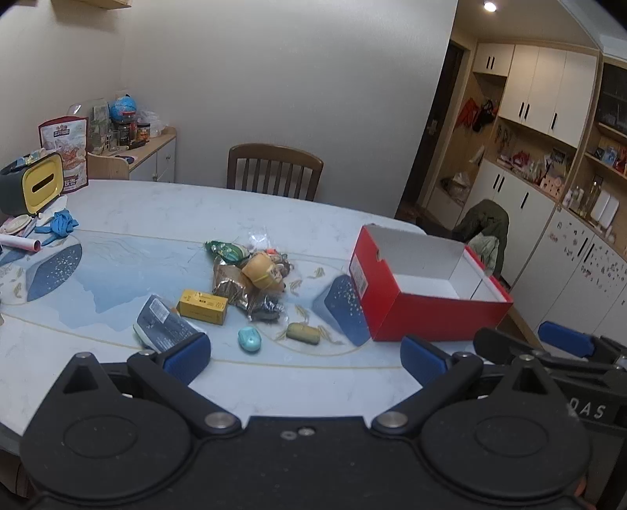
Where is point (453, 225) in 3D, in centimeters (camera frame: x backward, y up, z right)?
(-280.5, 44.5, 153.5)

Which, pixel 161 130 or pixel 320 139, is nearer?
pixel 161 130

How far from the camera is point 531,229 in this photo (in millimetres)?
1785

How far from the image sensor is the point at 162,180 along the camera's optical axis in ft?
3.856

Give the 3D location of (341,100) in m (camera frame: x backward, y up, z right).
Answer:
(-1.285, 0.834, 0.163)

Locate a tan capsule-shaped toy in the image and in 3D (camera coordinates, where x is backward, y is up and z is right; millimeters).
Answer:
[261,271], at (-472, -5, -76)

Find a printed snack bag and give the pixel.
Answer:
(65, 151)

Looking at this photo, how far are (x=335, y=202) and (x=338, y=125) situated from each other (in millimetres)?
438

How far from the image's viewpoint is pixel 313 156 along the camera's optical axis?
131.6cm

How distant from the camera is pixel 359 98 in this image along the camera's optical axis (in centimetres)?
128.4

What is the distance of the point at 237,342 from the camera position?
1.339 ft

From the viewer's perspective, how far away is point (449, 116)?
2748mm

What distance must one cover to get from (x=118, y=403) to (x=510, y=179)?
2.759 m

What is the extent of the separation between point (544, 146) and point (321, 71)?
2203 mm

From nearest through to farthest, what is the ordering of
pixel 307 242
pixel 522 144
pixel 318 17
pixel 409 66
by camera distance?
pixel 307 242 → pixel 318 17 → pixel 409 66 → pixel 522 144

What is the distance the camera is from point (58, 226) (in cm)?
47.6

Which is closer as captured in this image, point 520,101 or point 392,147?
point 392,147

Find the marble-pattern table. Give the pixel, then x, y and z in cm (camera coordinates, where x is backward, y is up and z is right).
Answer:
[157, 212], at (-65.6, 13.9, -37.9)

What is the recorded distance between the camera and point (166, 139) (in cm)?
114.2

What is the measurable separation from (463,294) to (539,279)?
5.664ft
